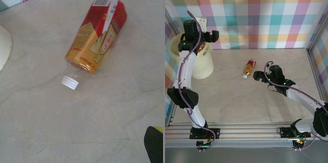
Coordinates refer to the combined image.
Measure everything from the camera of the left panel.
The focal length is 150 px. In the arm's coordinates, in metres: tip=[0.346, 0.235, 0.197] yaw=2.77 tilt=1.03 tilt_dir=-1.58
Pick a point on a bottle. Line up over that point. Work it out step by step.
Bottle: pixel (97, 41)
Where the gripper would land: (129, 147)
Error right in the image ≈ -0.013 m
Error up in the image ≈ 0.168 m
Image right, in the arm's axes = (cos(yaw), sin(yaw)) = (cos(2.77), sin(2.77)) = (-0.932, 0.363)
Image up, in the arm's axes = (-sin(yaw), cos(yaw)) = (-0.363, -0.932)
Move = error right × image right + error up × image up = -0.013 × (-0.932, 0.363) + 0.168 × (-0.363, -0.932) = (-0.049, -0.161) m
Goal = tip + move = (0.346, 0.235) + (-0.049, -0.161) = (0.297, 0.074) m
Length of the move = √((-0.049)² + (-0.161)²) = 0.168 m
Lined up before the move (within 0.02 m)? 0.168 ≥ 0.02, so no
